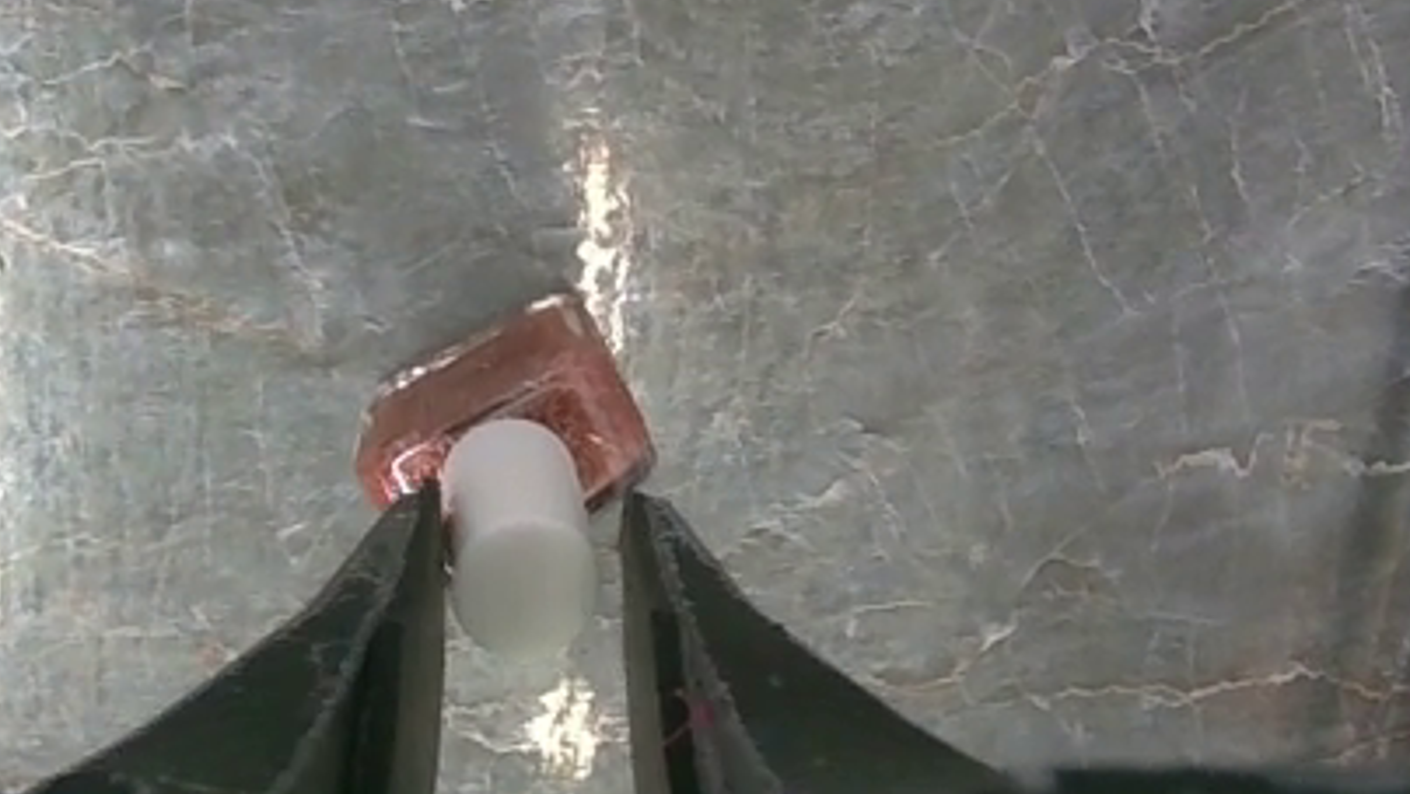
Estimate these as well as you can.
1. Teleop here, how wide is the white cap @ (526,578) so I can set the jaws? A rough figure will do. Tell me briefly.
13 millimeters, roughly.
